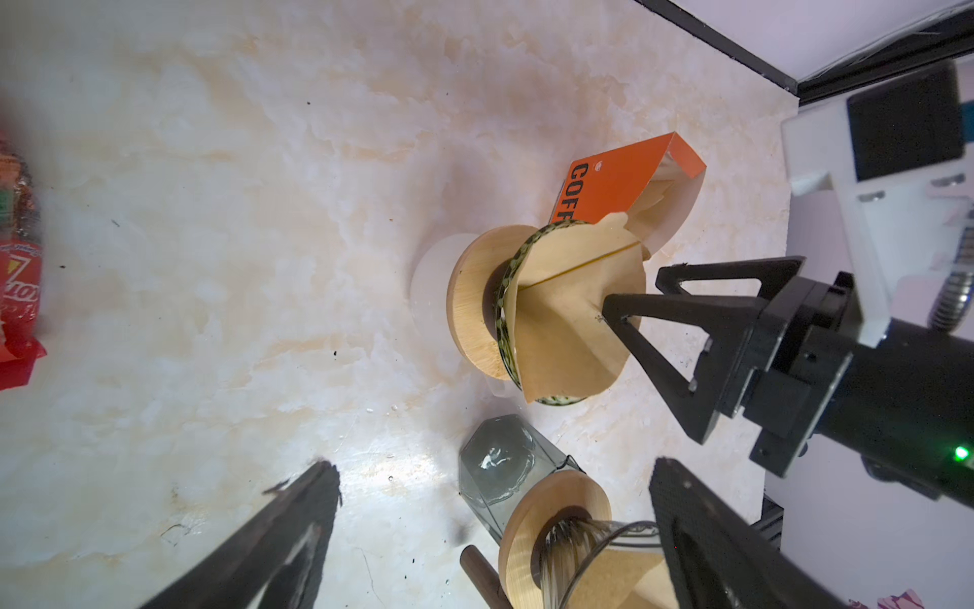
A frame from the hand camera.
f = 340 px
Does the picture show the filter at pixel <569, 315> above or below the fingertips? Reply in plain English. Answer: The filter at pixel <569, 315> appears above the fingertips in the picture.
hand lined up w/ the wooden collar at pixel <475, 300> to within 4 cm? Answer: yep
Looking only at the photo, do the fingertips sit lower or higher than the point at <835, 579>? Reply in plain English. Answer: In the photo, the fingertips appear higher than the point at <835, 579>.
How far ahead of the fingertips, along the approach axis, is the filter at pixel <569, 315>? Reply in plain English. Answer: It's 12.8 cm.
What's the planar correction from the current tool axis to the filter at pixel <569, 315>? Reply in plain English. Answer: In the tool frame, pointing the fingers straight at the filter at pixel <569, 315> calls for a shift of 5.2 cm to the right and 2.5 cm down.
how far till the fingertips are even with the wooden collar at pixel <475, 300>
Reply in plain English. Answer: The wooden collar at pixel <475, 300> is 13.0 cm ahead.
